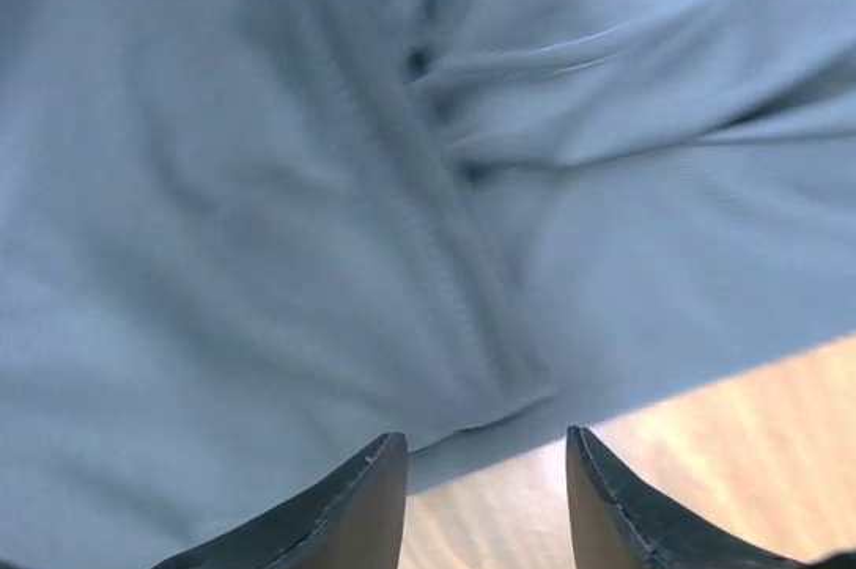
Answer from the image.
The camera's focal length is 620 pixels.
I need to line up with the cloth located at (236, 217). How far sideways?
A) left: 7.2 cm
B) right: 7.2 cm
A

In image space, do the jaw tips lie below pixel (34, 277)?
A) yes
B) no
A

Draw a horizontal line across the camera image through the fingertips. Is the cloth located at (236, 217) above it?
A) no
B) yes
B

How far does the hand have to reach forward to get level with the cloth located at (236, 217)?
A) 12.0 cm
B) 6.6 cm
B

